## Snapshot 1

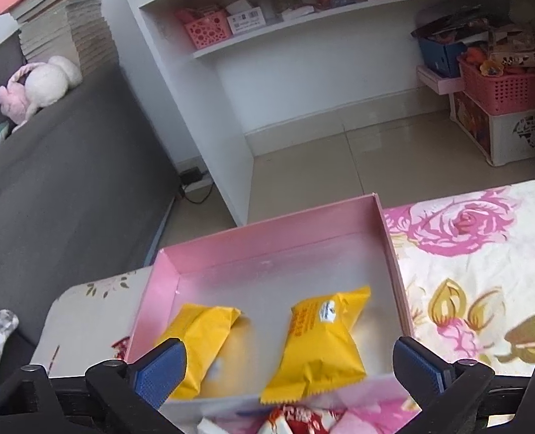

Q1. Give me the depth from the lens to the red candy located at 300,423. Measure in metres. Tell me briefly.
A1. The red candy located at 300,423 sits about 0.227 metres away.

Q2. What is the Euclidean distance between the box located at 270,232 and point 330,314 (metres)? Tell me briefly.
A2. roughly 0.157 metres

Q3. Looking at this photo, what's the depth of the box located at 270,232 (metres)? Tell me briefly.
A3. About 0.401 metres from the camera.

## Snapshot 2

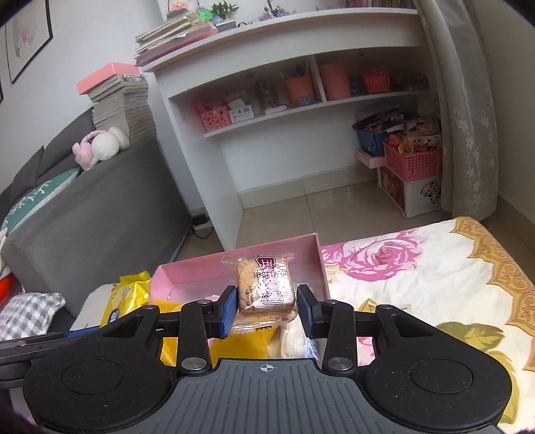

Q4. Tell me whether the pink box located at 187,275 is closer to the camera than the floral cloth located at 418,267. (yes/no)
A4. No

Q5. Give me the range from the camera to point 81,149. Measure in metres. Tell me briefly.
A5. Maybe 0.666 metres.

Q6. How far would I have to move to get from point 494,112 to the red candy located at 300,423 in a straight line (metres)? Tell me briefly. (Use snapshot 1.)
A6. roughly 0.852 metres

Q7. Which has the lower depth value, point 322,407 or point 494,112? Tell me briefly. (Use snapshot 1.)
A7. Point 322,407 is nearer.

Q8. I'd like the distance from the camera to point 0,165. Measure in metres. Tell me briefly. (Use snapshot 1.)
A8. Around 0.554 metres.

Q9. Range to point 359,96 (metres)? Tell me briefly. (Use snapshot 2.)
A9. Close to 0.796 metres.

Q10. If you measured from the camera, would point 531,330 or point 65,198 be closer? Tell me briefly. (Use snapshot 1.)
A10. Point 531,330 is the nearer one.

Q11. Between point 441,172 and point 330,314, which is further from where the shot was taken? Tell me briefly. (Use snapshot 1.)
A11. Point 441,172.

